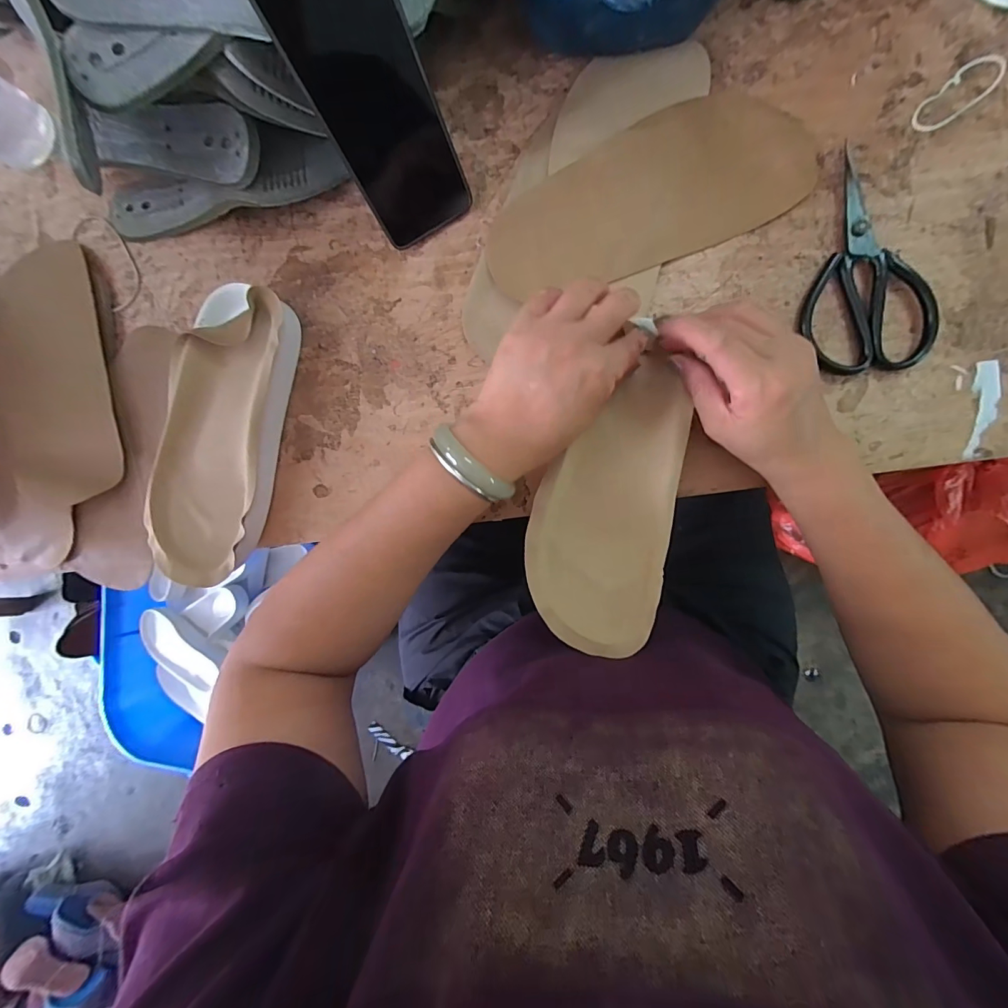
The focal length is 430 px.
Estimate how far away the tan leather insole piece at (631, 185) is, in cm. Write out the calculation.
Opposite edges: (485, 265), (810, 135)
Real size ≈ 28.1 cm
Size in the image = √((810 − 485)² + (265 − 135)²) = 350 px
Depth = focal length × real size / size in the image = 430 × 28.1 / 350 = 34.5 cm
